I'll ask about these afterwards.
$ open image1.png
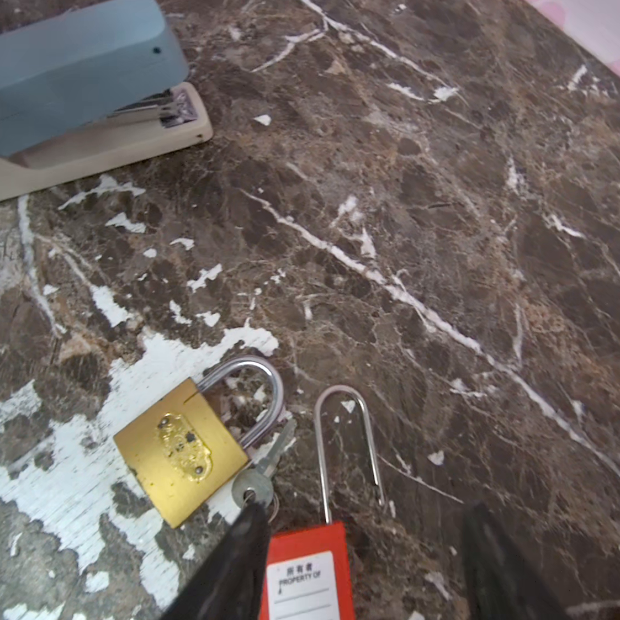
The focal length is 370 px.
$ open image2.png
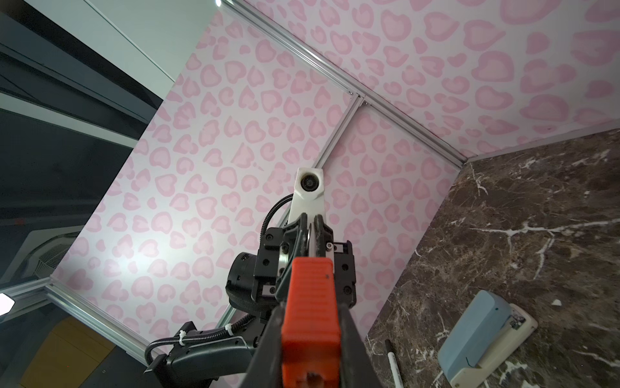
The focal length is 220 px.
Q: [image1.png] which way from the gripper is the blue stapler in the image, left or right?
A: left
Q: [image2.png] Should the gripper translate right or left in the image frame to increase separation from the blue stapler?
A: left
